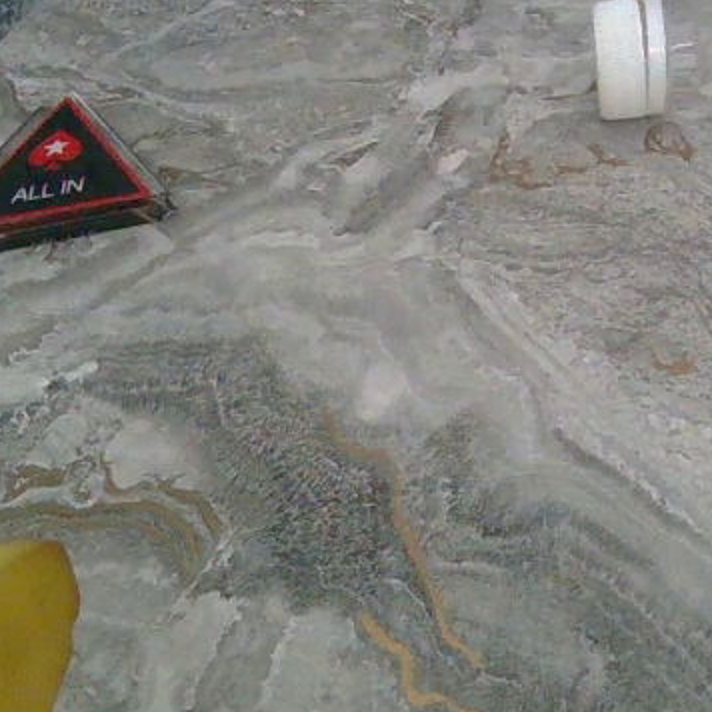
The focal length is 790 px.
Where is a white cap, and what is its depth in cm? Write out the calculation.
Location: (627, 57)
Opposite edges: (596, 61), (666, 56)
Size in the image = √((666 - 596)² + (61 - 56)²) = 70 px
Actual size ≈ 1.8 cm
Depth = focal length · actual size / size in the image = 790 · 1.8 / 70 = 20.3 cm
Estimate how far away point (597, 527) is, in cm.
15.4
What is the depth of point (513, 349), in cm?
18.2
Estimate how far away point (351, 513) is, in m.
0.160
